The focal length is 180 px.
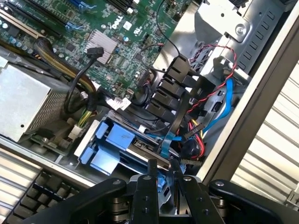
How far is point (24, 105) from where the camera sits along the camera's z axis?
176 millimetres

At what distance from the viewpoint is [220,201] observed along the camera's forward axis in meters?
0.099

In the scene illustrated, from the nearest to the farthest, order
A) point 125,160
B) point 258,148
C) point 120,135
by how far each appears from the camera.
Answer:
point 120,135 → point 125,160 → point 258,148

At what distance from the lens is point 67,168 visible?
0.633ft

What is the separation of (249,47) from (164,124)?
0.183 meters

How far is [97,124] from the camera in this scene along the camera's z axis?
0.657 feet

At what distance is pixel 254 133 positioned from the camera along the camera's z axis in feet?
0.732

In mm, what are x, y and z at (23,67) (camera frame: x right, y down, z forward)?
(-134, -50, 194)

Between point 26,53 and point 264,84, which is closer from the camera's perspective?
point 264,84

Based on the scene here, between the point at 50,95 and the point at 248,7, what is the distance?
313mm

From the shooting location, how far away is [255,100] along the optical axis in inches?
8.69

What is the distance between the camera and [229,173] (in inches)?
8.67

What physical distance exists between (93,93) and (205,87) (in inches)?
6.57

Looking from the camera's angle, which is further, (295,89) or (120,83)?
(295,89)

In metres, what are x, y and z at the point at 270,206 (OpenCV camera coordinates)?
(0.054, 0.041, 0.081)

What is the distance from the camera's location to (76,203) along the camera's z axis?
8.3 centimetres

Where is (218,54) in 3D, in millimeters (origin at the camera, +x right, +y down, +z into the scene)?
(107, -93, 284)

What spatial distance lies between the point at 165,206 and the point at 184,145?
0.280 feet

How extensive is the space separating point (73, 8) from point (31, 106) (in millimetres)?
221

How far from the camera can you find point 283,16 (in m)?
0.289

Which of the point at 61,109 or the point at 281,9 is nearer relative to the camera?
the point at 61,109

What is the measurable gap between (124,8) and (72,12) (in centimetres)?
9.0

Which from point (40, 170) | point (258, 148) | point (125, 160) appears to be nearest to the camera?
point (125, 160)
